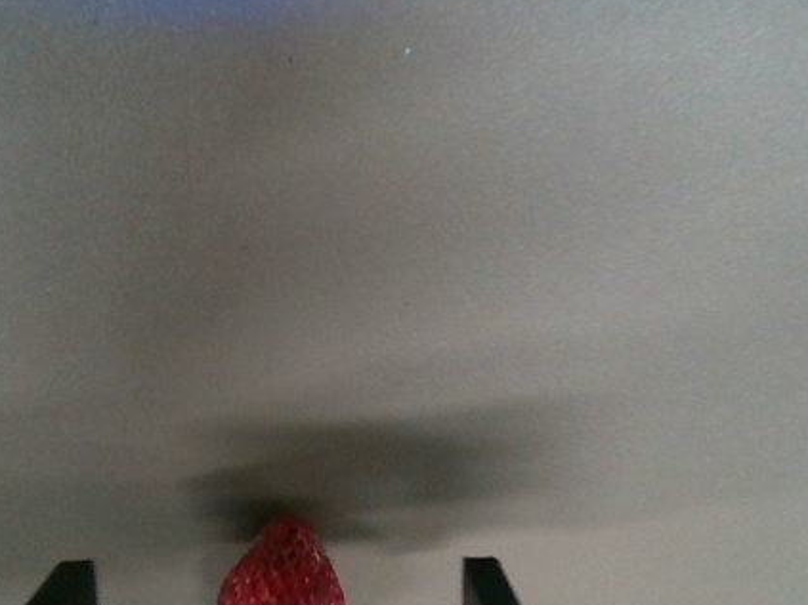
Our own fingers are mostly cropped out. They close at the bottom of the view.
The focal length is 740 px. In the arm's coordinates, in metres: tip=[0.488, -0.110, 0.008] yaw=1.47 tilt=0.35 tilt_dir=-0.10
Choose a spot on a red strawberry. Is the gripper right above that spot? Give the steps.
Red strawberry: at (279, 598)
Going straight down, the gripper lands at: (280, 584)
Offset right in the image ~ 0.000 m
Offset up in the image ~ 0.002 m
Image right, in the arm's axes = (cos(yaw), sin(yaw)) = (cos(1.47), sin(1.47)) = (0.101, 0.995)
Image up, in the arm's axes = (-sin(yaw), cos(yaw)) = (-0.995, 0.101)
Move = offset right * image right + offset up * image up = 0.000 * (0.101, 0.995) + 0.002 * (-0.995, 0.101) = (-0.002, 0.000) m
Target = tip + move = (0.488, -0.110) + (-0.002, 0.000) = (0.486, -0.110) m
Length of the move = sqrt((-0.002)**2 + 0.000**2) = 0.002 m
Lined up (within 0.02 m)? 0.002 < 0.02, so yes
